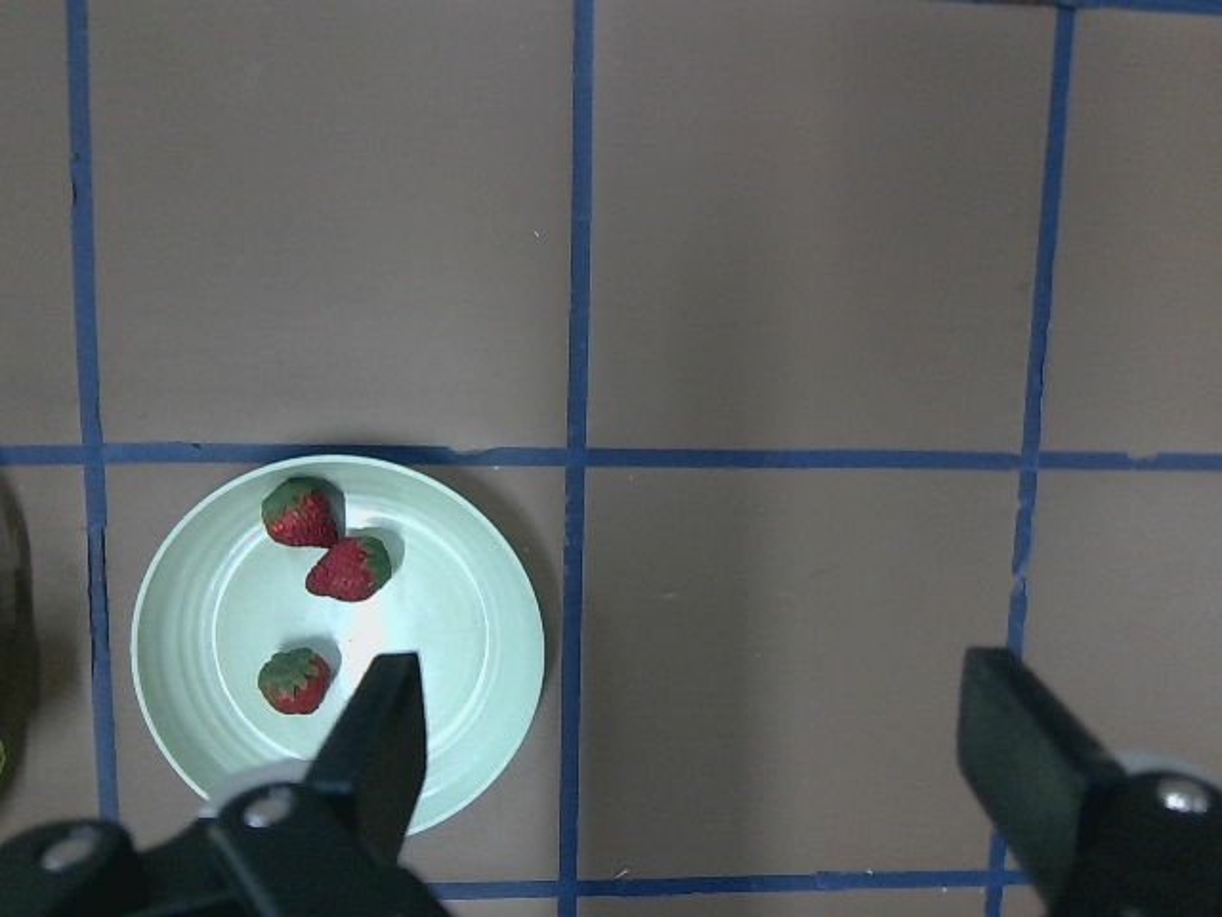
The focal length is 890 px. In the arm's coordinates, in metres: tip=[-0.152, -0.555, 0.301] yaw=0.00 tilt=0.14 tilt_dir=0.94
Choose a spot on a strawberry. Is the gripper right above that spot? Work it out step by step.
Strawberry: pixel (354, 568)
Where the gripper would land: (614, 477)
Error right in the picture: about -0.126 m
Error up in the picture: about -0.038 m
Picture right, in the arm's axes = (cos(yaw), sin(yaw)) = (cos(0.00), sin(0.00)) = (1.000, 0.000)
Picture up, in the arm's axes = (-sin(yaw), cos(yaw)) = (0.000, 1.000)
Move = error right * picture right + error up * picture up = -0.126 * (1.000, 0.000) + (-0.038) * (0.000, 1.000) = (-0.126, -0.038) m
Goal = tip + move = (-0.152, -0.555) + (-0.126, -0.038) = (-0.278, -0.593) m
Length of the move = sqrt((-0.126)^2 + (-0.038)^2) = 0.132 m
Lined up (within 0.02 m)? 0.132 >= 0.02, so no
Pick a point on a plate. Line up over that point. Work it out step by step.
Plate: pixel (222, 602)
Where the gripper would land: (614, 477)
Error right in the picture: about -0.198 m
Error up in the picture: about -0.059 m
Picture right, in the arm's axes = (cos(yaw), sin(yaw)) = (cos(0.00), sin(0.00)) = (1.000, 0.000)
Picture up, in the arm's axes = (-sin(yaw), cos(yaw)) = (0.000, 1.000)
Move = error right * picture right + error up * picture up = -0.198 * (1.000, 0.000) + (-0.059) * (0.000, 1.000) = (-0.198, -0.059) m
Goal = tip + move = (-0.152, -0.555) + (-0.198, -0.059) = (-0.350, -0.614) m
Length of the move = sqrt((-0.198)^2 + (-0.059)^2) = 0.207 m
Lined up before moving (within 0.02 m)? 0.207 >= 0.02, so no
